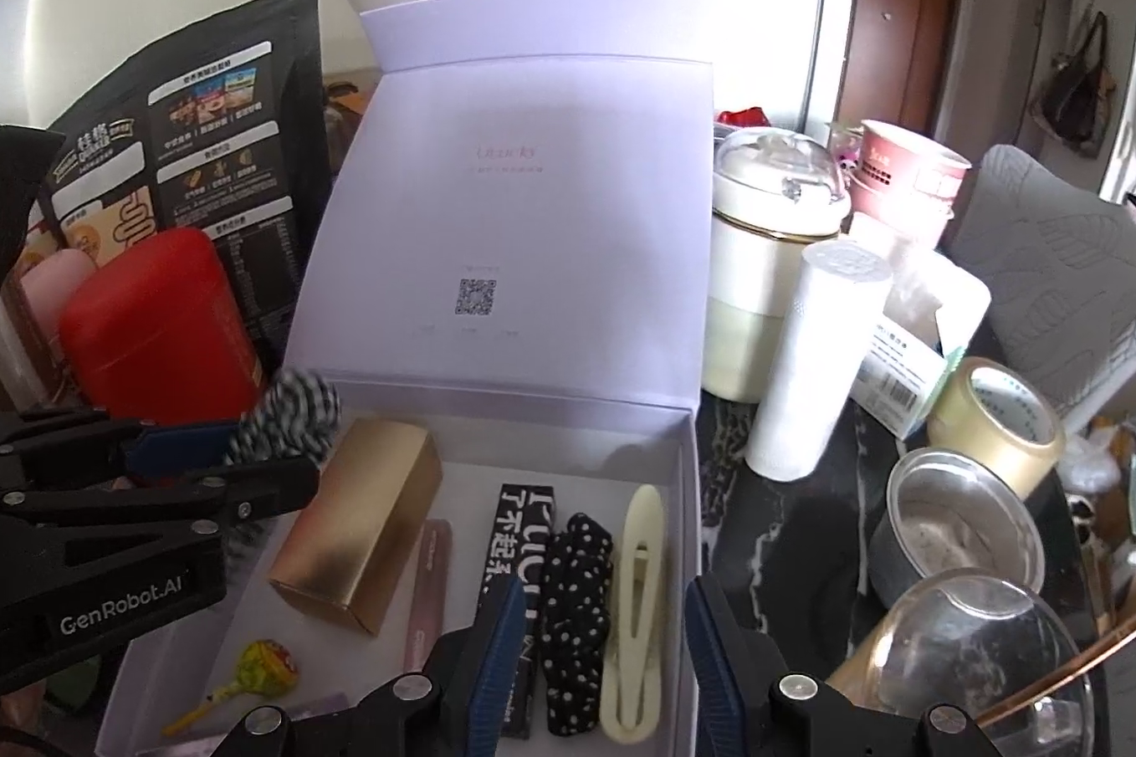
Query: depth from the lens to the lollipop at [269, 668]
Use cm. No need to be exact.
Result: Close to 17 cm.
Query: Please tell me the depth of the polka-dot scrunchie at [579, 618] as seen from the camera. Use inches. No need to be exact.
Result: Somewhere near 8 in.
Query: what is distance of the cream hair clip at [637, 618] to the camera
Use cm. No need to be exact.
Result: About 20 cm from the camera.
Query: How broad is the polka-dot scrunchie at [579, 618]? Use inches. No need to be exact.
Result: It measures about 1 in.
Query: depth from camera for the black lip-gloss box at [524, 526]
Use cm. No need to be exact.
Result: Close to 23 cm.
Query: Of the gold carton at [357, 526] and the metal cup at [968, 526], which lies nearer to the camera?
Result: The gold carton, by the look of it.
